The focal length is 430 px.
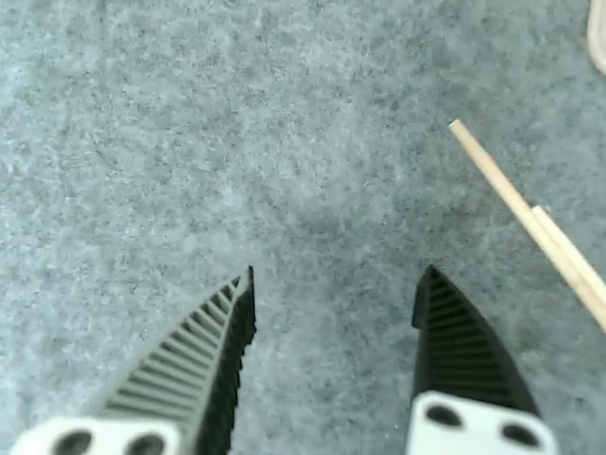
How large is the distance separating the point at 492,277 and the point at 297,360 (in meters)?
0.075

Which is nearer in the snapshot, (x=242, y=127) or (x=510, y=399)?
(x=510, y=399)

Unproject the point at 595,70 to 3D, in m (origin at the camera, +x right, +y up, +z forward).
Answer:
(0.107, 0.056, 0.153)

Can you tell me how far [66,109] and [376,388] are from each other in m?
0.143

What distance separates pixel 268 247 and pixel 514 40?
4.45 inches

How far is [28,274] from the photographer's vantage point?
14.6cm

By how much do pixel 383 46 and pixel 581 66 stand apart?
0.071 m

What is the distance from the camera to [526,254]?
153mm

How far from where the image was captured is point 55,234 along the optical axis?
5.75 inches

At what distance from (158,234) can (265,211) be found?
0.038 metres

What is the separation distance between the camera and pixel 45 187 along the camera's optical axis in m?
0.146

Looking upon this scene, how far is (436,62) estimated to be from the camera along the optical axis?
0.495 feet

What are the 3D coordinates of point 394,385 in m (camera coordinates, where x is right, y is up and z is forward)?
(0.035, -0.056, 0.152)

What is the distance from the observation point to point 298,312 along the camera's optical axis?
15.0cm

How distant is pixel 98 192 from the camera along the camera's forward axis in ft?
0.481

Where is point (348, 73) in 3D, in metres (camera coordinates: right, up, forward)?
(0.019, 0.053, 0.149)

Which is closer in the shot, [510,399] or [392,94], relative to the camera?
[510,399]

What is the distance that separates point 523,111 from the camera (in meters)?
0.152

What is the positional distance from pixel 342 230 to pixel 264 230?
27 mm

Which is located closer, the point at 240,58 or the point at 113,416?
the point at 113,416

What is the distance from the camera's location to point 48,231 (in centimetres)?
14.6
